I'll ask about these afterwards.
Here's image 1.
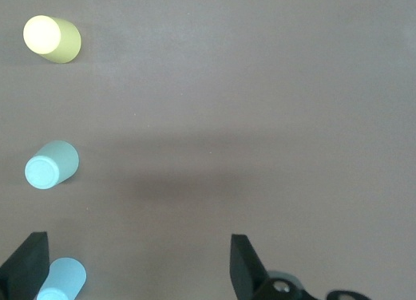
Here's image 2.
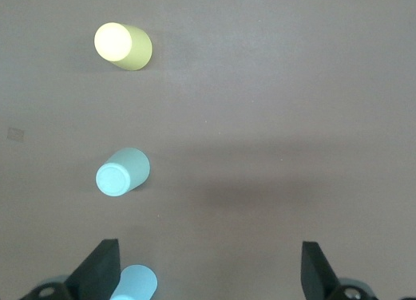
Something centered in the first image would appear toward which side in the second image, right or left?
right
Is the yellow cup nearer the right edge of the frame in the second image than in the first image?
yes
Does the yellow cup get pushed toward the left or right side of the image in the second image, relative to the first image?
right
